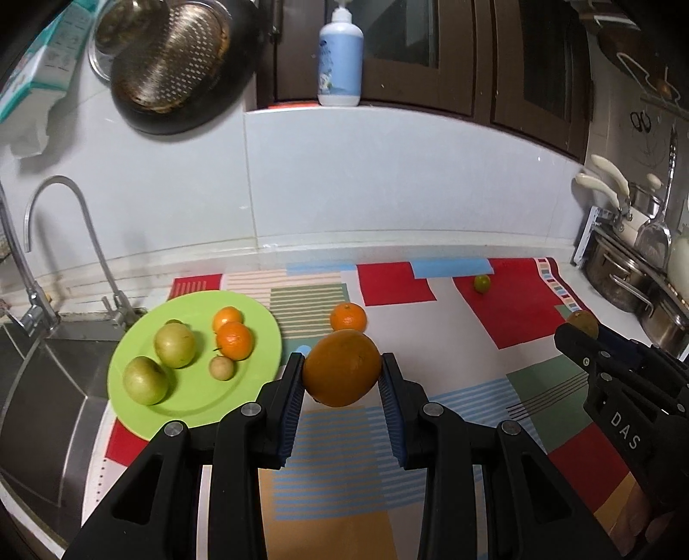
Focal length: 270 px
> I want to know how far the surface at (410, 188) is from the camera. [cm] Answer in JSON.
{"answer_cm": 36.3}
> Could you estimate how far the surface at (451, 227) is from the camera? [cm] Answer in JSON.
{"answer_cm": 41.1}
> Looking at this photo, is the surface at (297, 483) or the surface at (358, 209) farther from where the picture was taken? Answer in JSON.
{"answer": "surface at (358, 209)"}
